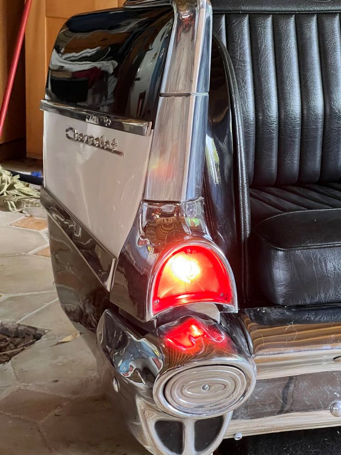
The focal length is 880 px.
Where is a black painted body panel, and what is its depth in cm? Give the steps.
Location: (111, 61)
Opposite edges: (46, 94), (170, 31)
Size in the image = sqrt((170 - 46)^2 + (94 - 31)^2) = 139 px
Physical size: about 27.2 cm
Depth = focal length * physical size / size in the image = 880 * 27.2 / 139 = 172.2 cm
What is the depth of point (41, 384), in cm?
224.5
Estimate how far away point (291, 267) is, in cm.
171.6
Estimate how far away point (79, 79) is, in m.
1.839
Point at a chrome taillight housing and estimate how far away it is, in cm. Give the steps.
Location: (171, 264)
Opposite edges: (111, 290), (215, 244)
Size in the image = sqrt((215 - 111)^2 + (290 - 244)^2) = 114 px
Physical size: about 20.0 cm
Depth = focal length * physical size / size in the image = 880 * 20.0 / 114 = 154.4 cm
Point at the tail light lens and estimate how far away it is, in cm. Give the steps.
Location: (192, 279)
Opposite edges: (154, 286), (228, 271)
Size in the image = sqrt((228 - 154)^2 + (286 - 271)^2) = 76 px
Physical size: about 13.3 cm
Depth = focal length * physical size / size in the image = 880 * 13.3 / 76 = 154.0 cm
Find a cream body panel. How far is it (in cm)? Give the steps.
Location: (97, 177)
Opposite edges: (54, 113), (128, 232)
Size in the image = sqrt((128 - 54)^2 + (232 - 113)^2) = 140 px
Physical size: about 27.2 cm
Depth = focal length * physical size / size in the image = 880 * 27.2 / 140 = 171.0 cm
